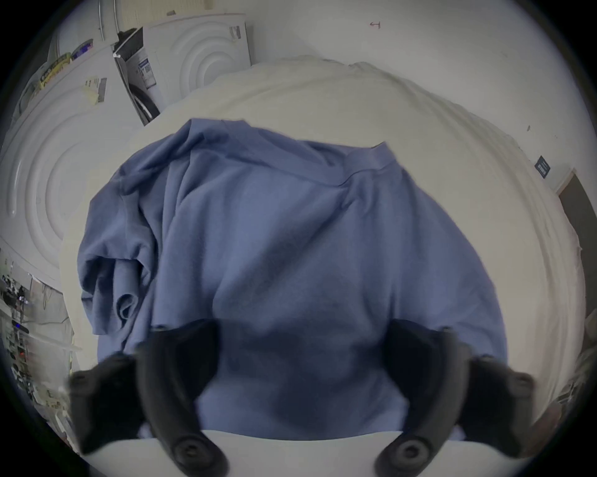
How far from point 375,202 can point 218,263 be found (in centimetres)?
15.2

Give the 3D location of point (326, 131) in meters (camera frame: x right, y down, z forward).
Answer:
(0.031, -0.121, 0.174)

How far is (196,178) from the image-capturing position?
15.8 cm

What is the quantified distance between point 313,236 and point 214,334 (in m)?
0.113

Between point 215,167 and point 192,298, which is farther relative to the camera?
point 215,167

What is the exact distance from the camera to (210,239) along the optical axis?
5.63 inches

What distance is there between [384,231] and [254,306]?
126mm

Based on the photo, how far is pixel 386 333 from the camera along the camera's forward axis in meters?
0.121

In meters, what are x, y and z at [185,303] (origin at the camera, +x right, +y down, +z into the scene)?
(-0.093, 0.053, 0.120)

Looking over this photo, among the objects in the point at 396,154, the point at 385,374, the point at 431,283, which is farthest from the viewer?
the point at 396,154

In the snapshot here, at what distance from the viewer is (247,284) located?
128mm

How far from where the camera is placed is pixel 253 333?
0.121 meters

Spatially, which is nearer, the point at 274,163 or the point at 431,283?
the point at 431,283

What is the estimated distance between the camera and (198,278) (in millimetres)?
132

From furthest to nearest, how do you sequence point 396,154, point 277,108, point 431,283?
point 277,108 → point 396,154 → point 431,283

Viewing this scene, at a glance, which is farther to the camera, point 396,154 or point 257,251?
point 396,154

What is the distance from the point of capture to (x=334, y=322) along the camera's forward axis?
0.123m

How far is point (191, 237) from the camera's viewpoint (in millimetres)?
136

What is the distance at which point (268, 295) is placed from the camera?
0.422 feet

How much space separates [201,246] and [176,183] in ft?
0.287

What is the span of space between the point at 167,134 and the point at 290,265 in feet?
0.983

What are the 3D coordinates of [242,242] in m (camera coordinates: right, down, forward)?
(-0.046, 0.003, 0.140)

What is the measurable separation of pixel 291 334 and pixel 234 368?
5.4 cm
